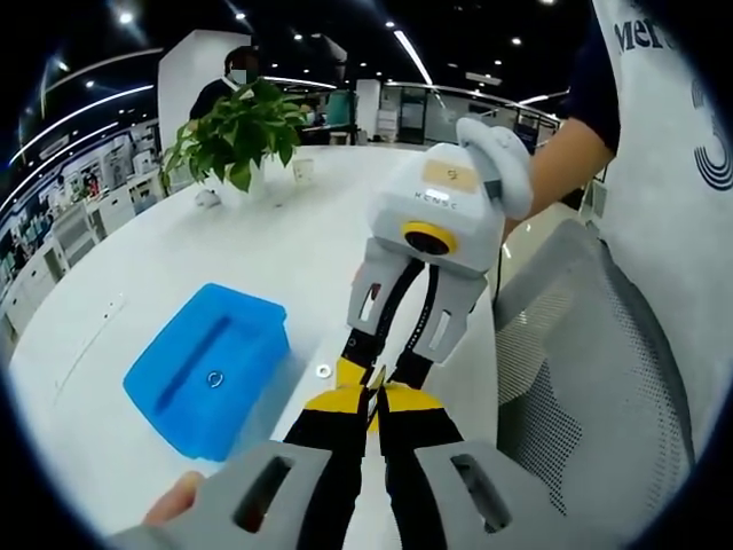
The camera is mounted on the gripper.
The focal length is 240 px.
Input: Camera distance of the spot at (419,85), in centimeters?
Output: 474.8
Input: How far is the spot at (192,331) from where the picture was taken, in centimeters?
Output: 22.1
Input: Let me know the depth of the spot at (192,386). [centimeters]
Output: 18.6
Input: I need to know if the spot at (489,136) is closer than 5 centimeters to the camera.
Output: No.
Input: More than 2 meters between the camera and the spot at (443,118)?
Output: Yes.
